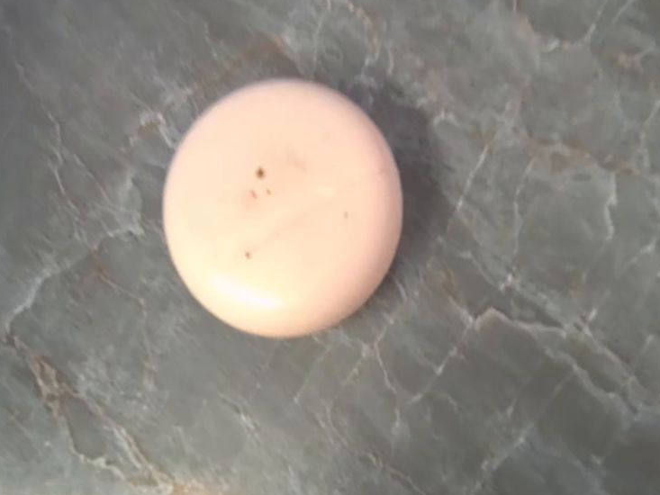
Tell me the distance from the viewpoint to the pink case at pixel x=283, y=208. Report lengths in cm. 12.1 cm
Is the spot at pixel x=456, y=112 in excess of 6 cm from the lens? yes
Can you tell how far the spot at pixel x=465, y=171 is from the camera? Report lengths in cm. 13.7 cm
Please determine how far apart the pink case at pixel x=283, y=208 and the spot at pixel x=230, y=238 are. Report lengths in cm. 1.2 cm
